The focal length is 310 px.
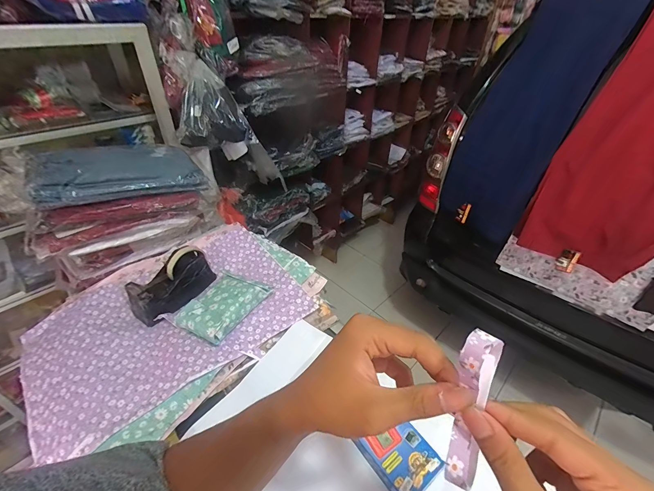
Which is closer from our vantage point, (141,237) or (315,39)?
(141,237)

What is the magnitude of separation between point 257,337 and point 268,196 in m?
1.036

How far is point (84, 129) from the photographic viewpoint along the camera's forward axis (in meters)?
0.842

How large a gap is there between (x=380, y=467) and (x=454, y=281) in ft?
3.953

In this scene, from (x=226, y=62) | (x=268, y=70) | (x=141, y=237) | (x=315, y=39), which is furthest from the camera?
(x=315, y=39)

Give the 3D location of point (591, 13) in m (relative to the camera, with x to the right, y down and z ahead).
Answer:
(0.828, -0.725, 0.961)

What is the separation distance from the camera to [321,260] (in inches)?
84.06

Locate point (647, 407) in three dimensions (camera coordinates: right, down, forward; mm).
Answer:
(1214, 614, 1166)

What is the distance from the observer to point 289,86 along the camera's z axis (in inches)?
50.16

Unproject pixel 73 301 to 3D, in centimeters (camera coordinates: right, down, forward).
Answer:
(-50.2, 11.1, 61.0)

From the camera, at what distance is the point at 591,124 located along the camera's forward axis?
0.931 metres

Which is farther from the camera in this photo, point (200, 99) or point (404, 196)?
point (404, 196)

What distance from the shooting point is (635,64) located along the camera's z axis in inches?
34.01

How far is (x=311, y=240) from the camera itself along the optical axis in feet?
6.161

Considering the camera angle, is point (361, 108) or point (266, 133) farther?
point (361, 108)

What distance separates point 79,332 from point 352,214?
5.658 ft

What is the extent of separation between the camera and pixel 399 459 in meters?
0.418

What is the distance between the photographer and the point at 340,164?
1785mm

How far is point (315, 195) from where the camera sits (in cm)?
180.0

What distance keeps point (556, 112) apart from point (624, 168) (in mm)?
254

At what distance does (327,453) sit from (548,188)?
1.039 meters

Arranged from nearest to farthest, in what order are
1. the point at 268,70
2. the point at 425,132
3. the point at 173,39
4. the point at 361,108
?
the point at 173,39 → the point at 268,70 → the point at 361,108 → the point at 425,132

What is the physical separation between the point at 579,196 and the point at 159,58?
1318 mm
